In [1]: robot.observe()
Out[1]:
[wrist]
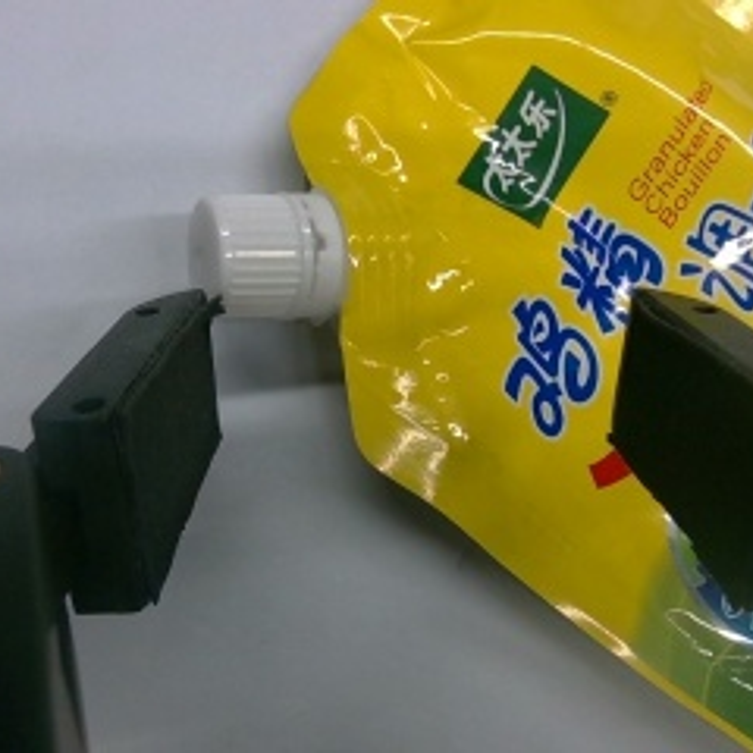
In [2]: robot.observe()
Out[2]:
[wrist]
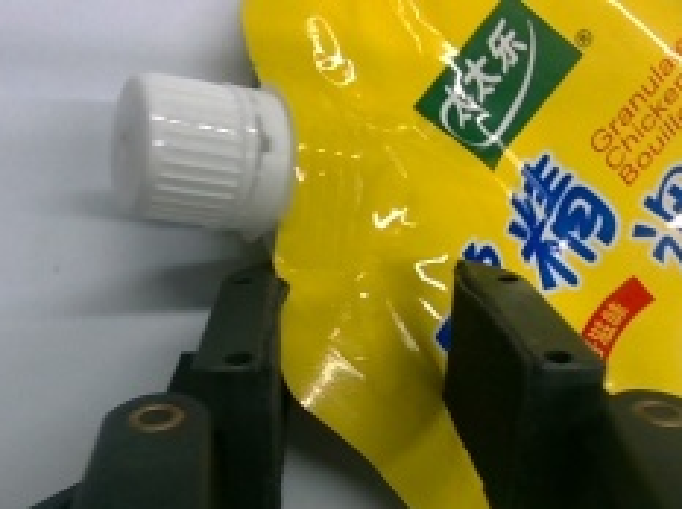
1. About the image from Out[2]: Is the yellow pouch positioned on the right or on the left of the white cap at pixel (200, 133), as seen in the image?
right
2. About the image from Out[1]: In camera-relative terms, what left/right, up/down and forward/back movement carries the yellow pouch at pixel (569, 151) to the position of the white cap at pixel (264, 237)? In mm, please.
left by 57 mm, then down by 24 mm, then back by 32 mm
